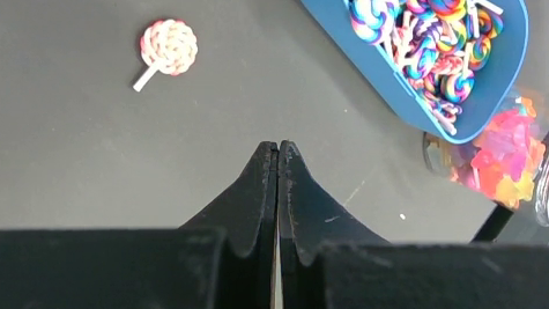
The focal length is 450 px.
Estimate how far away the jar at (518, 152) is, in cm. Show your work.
Real span ≈ 7.9 cm
Endpoints: (497, 202), (544, 95)
Span in pixels = √((544 - 497)² + (202 - 95)²) = 117 px
Distance = focal length · real span / span in pixels = 450 · 7.9 / 117 = 30.4 cm
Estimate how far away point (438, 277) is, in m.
0.032
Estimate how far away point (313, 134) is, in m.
0.269
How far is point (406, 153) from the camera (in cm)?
33.0
